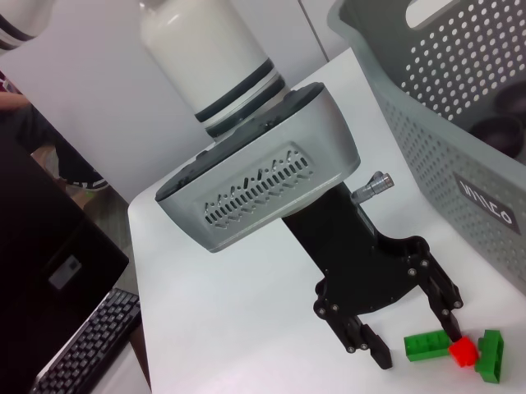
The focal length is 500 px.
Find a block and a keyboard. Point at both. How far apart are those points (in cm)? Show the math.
Block: at (461, 351), depth ≈ 33.7 cm
Keyboard: at (86, 348), depth ≈ 85.1 cm
Offset in the image plane ≈ 46.2 cm
Depth offset = 85.1 - 33.7 = 51.4 cm
Total distance = √(offset in the image plane² + depth offset²) = √(46.2² + 51.4²) = 69.1 cm
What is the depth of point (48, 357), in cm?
78.0
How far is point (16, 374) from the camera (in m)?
0.75
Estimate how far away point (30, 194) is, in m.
0.69
